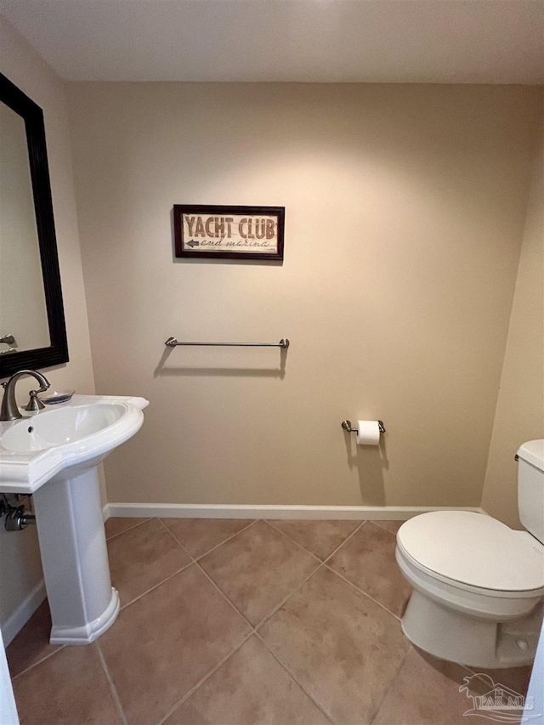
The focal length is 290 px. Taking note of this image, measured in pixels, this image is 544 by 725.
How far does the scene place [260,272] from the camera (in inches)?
57.9

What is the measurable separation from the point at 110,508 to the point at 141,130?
2.00m

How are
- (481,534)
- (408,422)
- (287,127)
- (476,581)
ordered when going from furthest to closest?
(408,422) > (287,127) > (481,534) > (476,581)

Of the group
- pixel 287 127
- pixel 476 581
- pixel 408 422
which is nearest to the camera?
pixel 476 581

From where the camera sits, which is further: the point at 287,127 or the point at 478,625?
the point at 287,127

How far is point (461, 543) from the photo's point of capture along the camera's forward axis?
3.45 ft

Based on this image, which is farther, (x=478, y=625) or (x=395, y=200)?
(x=395, y=200)

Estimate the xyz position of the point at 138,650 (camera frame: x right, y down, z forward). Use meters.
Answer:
(-0.49, 1.06, 1.08)

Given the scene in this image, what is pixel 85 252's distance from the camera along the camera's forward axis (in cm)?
146

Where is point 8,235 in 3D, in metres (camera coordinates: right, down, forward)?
(-1.03, -0.50, 1.14)

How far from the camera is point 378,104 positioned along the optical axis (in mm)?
1343

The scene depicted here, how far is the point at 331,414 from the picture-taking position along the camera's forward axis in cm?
162

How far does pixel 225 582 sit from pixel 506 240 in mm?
2110

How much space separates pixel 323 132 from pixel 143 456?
6.23 ft

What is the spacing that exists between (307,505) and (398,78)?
2184mm

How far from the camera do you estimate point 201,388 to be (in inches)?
62.5

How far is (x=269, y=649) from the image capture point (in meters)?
1.08

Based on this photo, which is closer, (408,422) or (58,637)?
(58,637)

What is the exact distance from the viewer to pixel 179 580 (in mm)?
1343

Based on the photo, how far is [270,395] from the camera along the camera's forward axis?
160 cm

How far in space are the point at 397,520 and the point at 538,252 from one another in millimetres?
1572

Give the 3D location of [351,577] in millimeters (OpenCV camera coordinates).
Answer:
(373, 1010, 1373)

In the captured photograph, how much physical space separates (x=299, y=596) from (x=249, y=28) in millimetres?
2280
